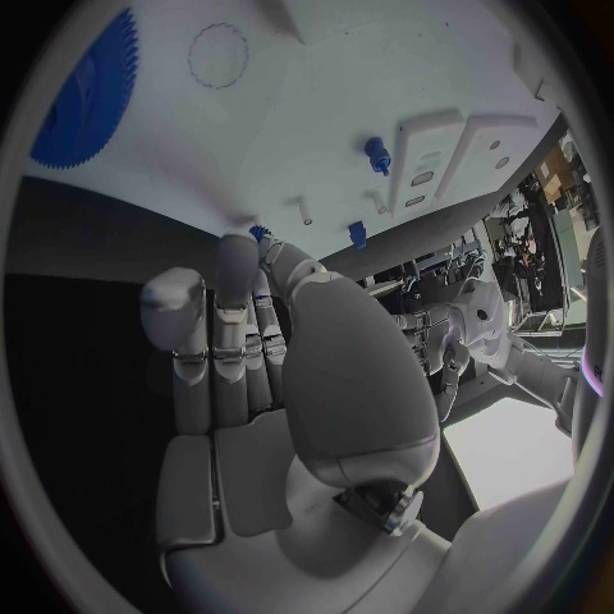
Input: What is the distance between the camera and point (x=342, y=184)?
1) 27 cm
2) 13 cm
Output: 2
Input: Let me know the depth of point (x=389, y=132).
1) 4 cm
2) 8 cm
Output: 2
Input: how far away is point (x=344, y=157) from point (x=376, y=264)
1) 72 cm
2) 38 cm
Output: 2
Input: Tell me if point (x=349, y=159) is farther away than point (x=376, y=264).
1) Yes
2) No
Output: 2
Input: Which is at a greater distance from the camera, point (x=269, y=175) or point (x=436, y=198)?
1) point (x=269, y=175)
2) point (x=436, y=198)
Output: 2
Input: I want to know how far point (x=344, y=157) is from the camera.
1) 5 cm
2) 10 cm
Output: 2
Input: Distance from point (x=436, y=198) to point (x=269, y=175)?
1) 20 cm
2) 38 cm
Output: 1
